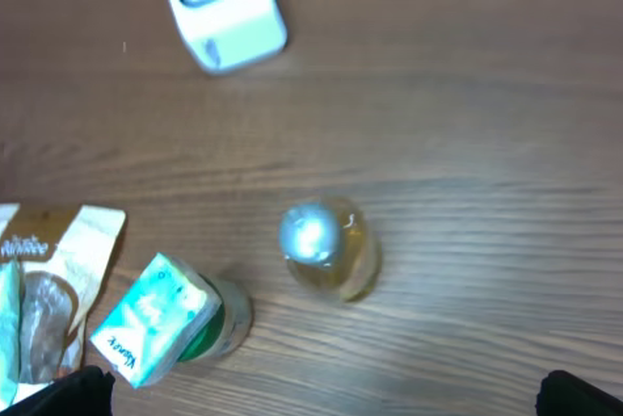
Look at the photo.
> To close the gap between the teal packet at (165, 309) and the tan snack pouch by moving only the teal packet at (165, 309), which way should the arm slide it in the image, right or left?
left
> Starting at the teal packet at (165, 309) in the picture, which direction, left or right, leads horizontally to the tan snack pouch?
left
